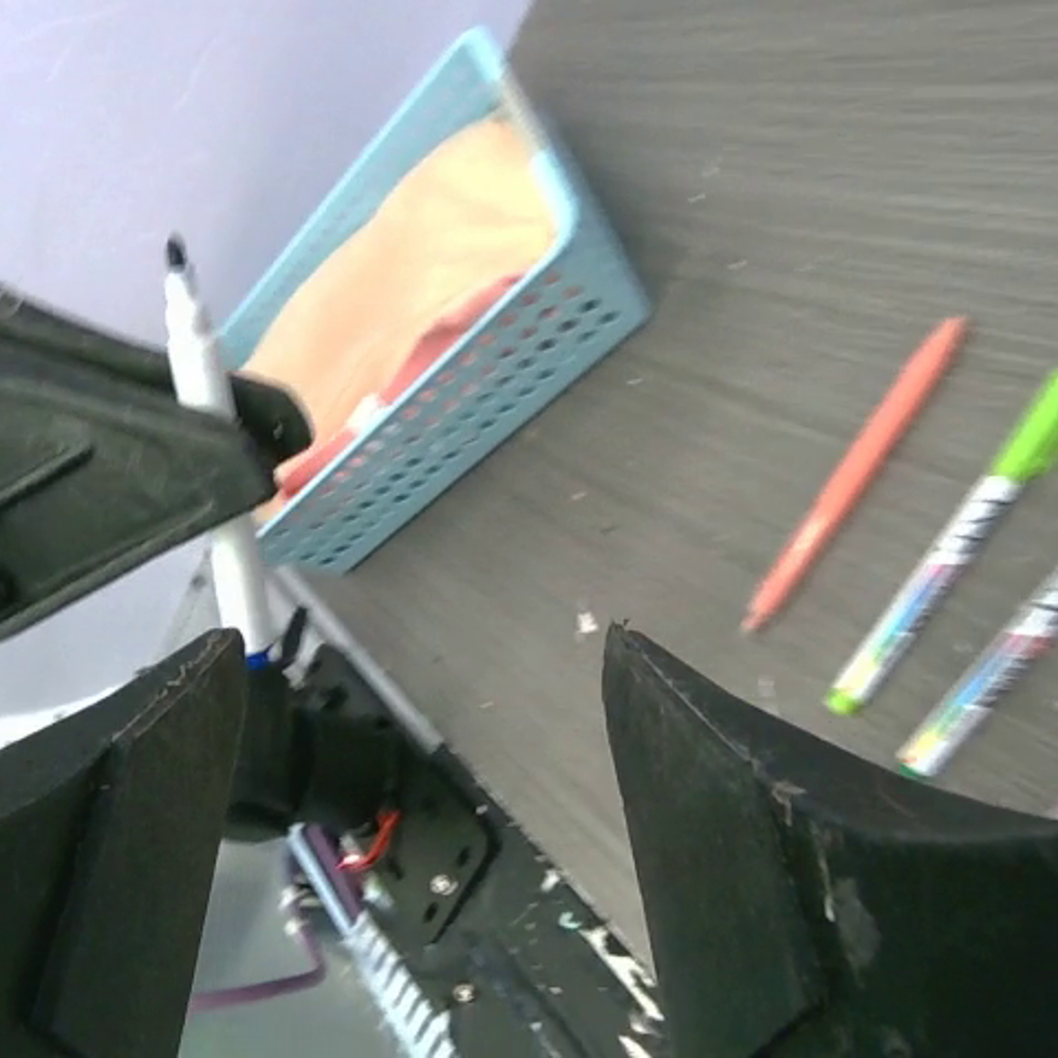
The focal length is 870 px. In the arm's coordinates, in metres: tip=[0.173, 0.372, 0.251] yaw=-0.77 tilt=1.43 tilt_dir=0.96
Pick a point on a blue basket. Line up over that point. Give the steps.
Blue basket: at (580, 303)
Going straight down, the gripper lands at: (923, 814)
Offset right in the picture: about -0.078 m
Offset up in the picture: about 0.246 m
Picture right, in the arm's axes = (cos(yaw), sin(yaw)) = (cos(-0.77), sin(-0.77)) = (0.718, -0.696)
Picture up, in the arm's axes = (-sin(yaw), cos(yaw)) = (0.696, 0.718)
Move = offset right * picture right + offset up * picture up = -0.078 * (0.718, -0.696) + 0.246 * (0.696, 0.718) = (0.115, 0.231) m
Goal = tip + move = (0.173, 0.372) + (0.115, 0.231) = (0.288, 0.603) m
Length of the move = sqrt(0.115^2 + 0.231^2) = 0.258 m
Lined up already (within 0.02 m)? 0.258 >= 0.02, so no
